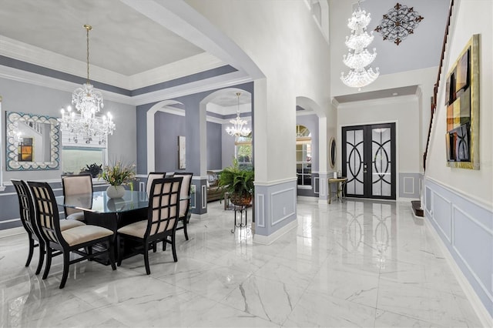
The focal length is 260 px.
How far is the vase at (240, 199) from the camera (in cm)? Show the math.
Endpoints: (230, 199), (251, 200)
Real size ~ 36.5 cm
Size in the image = sqrt((251 - 230)**2 + (200 - 199)**2) = 21 px
Distance from the camera = focal length * real size / size in the image = 260 * 36.5 / 21 = 451.9 cm
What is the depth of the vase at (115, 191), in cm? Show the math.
Endpoints: (106, 191), (124, 191)
Real size ~ 26.7 cm
Size in the image = 124 - 106 = 18 px
Distance from the camera = focal length * real size / size in the image = 260 * 26.7 / 18 = 385.7 cm
